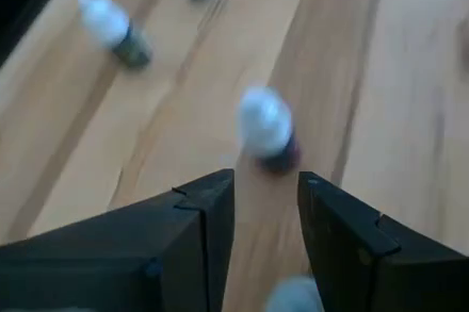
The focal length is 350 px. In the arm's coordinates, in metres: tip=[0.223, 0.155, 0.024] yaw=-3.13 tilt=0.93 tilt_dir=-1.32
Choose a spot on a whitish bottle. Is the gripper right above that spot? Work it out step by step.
Whitish bottle: at (293, 298)
Where the gripper would land: (290, 211)
Offset right in the picture ≈ -0.001 m
Offset up in the picture ≈ -0.031 m
Picture right, in the arm's axes = (cos(yaw), sin(yaw)) = (cos(-3.13), sin(-3.13)) = (-1.000, -0.012)
Picture up, in the arm's axes = (-sin(yaw), cos(yaw)) = (0.012, -1.000)
Move = offset right × picture right + offset up × picture up = -0.001 × (-1.000, -0.012) + (-0.031) × (0.012, -1.000) = (0.001, 0.031) m
Goal = tip + move = (0.223, 0.155) + (0.001, 0.031) = (0.224, 0.186) m
Length of the move = √(0.001² + 0.031²) = 0.031 m
Lined up (within 0.02 m)? 0.031 ≥ 0.02, so no
